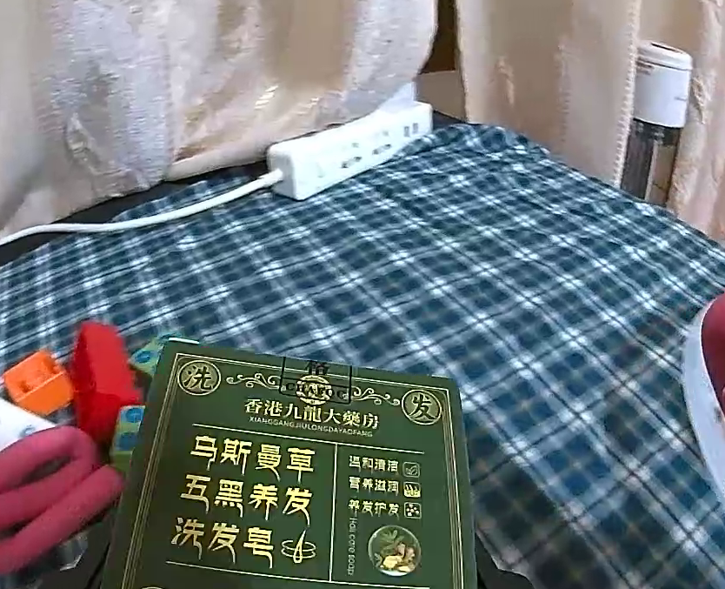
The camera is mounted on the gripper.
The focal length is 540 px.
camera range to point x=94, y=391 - 21.6 cm
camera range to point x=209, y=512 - 8.2 cm
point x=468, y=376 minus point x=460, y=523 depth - 16.7 cm
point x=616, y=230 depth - 38.0 cm
